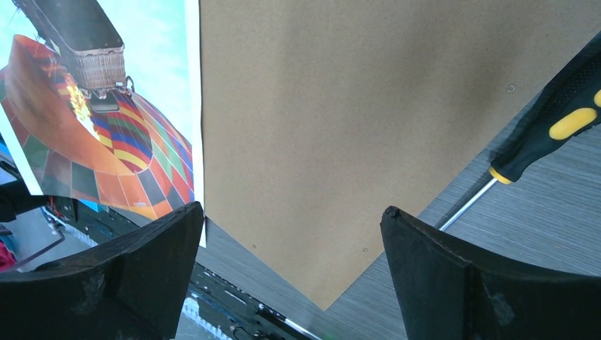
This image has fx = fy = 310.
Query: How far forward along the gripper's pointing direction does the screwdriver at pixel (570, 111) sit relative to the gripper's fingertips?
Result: 0.059 meters
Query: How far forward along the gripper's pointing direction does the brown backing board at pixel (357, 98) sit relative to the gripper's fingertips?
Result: 0.115 meters
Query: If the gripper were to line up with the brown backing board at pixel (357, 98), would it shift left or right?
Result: right
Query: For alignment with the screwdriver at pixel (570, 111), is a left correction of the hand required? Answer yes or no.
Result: no
